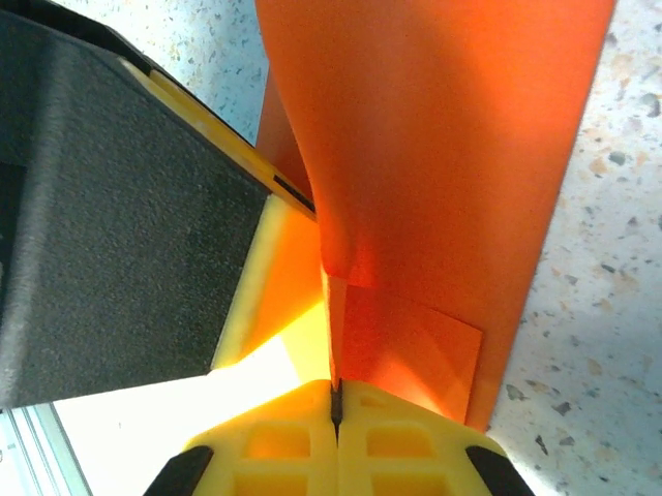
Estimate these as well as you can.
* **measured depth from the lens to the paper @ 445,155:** 9.6cm.
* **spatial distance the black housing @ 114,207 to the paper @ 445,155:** 7.1cm.
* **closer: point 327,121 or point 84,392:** Point 84,392.
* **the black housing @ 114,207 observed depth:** 6.0cm.
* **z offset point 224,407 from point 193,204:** 9.3cm.
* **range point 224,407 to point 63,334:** 10.4cm.
